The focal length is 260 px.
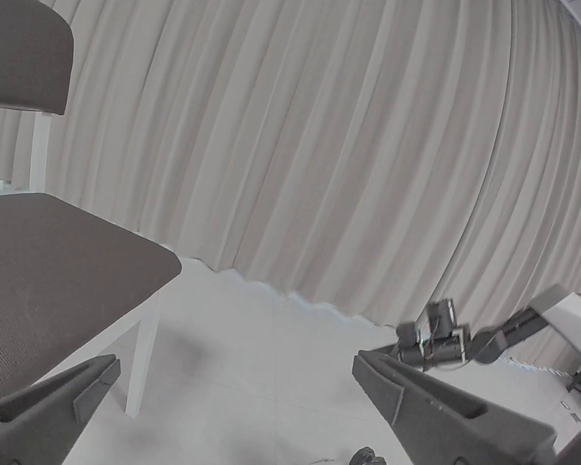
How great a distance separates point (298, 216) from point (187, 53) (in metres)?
1.03

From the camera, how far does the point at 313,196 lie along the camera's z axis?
128.1 cm

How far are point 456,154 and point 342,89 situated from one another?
0.70m

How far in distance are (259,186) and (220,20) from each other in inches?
34.72

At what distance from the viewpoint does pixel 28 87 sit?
253 millimetres

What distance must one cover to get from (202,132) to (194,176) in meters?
0.23

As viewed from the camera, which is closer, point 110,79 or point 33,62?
point 33,62

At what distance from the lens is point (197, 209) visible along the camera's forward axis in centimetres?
125.5

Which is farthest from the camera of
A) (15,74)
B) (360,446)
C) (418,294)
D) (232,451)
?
(418,294)

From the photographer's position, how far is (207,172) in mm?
1212

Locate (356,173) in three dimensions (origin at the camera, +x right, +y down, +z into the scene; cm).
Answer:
(33.6, -29.3, 129.4)

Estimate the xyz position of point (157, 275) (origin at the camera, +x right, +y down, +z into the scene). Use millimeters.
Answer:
(-167, 56, 294)

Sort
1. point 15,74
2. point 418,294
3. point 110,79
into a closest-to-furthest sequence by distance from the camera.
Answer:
point 15,74 → point 110,79 → point 418,294

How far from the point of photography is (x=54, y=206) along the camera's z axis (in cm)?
31.8

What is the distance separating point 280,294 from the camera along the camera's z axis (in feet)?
4.61

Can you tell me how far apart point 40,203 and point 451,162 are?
5.491 ft

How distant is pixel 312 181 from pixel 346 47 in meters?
0.71

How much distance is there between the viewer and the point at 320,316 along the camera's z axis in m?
1.36

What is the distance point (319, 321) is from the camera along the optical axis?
4.250 feet

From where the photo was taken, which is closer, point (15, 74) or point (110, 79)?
point (15, 74)

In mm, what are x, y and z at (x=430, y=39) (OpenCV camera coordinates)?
(821, -1020, 1147)

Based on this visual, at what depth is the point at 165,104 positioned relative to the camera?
1.13 meters

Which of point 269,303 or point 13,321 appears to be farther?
point 269,303
